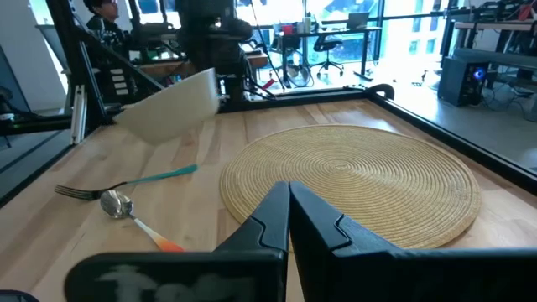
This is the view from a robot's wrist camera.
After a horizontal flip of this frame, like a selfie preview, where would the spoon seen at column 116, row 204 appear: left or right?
right
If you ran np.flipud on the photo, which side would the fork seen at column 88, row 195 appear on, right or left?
left
